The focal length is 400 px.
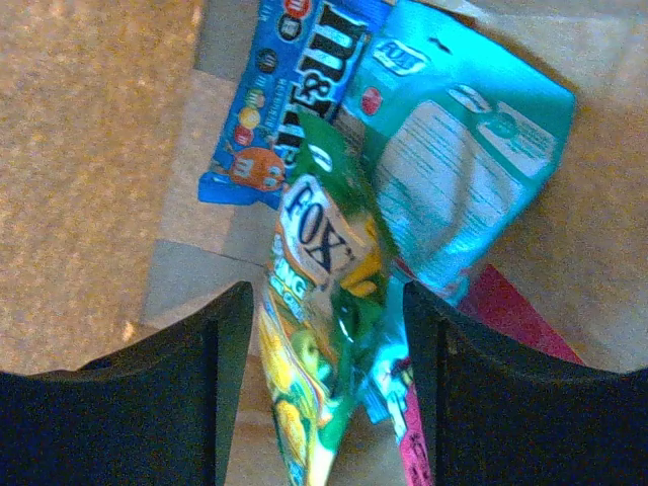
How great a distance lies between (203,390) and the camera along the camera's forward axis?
0.07 m

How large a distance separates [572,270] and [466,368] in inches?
4.66

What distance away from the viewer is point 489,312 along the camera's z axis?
0.620 feet

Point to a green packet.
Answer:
(319,335)

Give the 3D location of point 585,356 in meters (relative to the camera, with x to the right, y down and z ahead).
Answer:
(0.104, 0.044, 0.160)

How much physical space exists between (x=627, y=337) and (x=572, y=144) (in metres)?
0.08

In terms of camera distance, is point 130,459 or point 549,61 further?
point 549,61

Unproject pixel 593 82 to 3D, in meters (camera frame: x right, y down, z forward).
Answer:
(0.104, -0.066, 0.155)

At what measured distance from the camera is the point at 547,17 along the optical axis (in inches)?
6.55

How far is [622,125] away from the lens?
0.489ft

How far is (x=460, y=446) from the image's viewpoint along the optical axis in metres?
0.07

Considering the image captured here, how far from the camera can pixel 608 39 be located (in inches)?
5.97

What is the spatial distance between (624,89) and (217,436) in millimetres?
180

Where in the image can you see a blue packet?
(294,91)

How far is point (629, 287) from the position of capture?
14.9 cm

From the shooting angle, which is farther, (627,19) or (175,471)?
(627,19)

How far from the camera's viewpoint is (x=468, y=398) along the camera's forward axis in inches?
2.44

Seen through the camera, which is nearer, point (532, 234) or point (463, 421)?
point (463, 421)

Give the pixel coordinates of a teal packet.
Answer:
[456, 163]

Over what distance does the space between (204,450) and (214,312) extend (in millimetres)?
40
